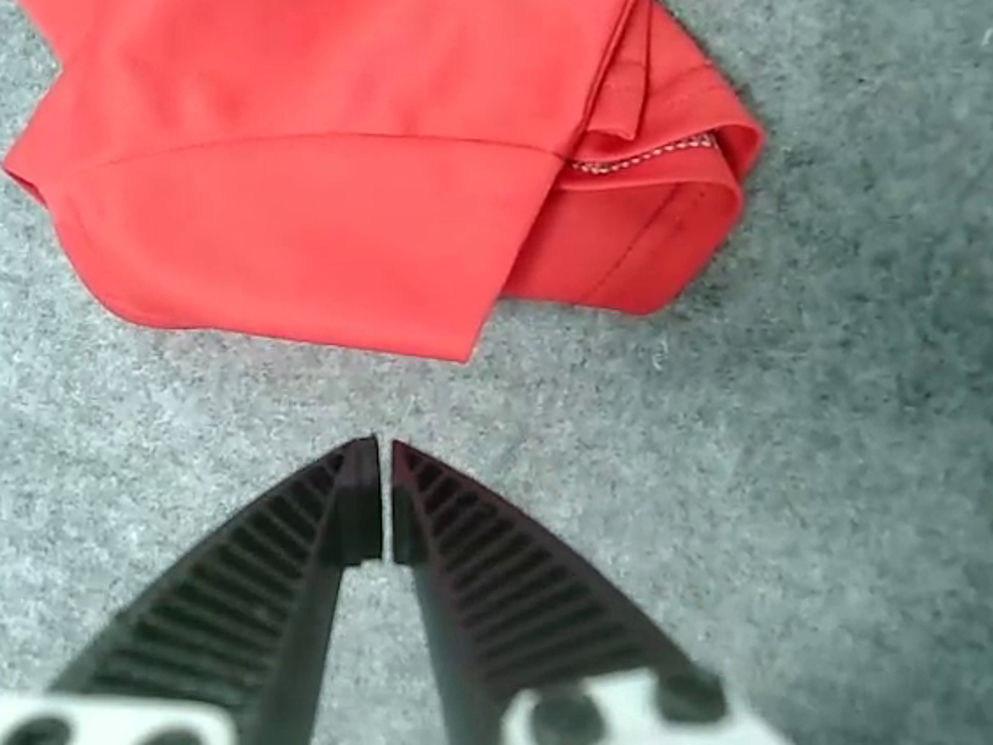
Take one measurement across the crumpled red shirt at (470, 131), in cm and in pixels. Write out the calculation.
Real span ≈ 18.6 cm
Edge pixels: (23, 131), (759, 131)
Span in the image = 759 - 23 = 736 px
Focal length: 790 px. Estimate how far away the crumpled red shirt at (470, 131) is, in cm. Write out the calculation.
Distance = focal length * real span / span in the image = 790 * 18.6 / 736 = 20.0 cm
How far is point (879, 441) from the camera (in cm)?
20.0
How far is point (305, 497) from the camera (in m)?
0.117
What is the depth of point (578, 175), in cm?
19.0
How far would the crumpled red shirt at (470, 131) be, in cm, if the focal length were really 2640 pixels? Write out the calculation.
Distance = focal length * real span / span in the image = 2640 * 18.6 / 736 = 66.7 cm
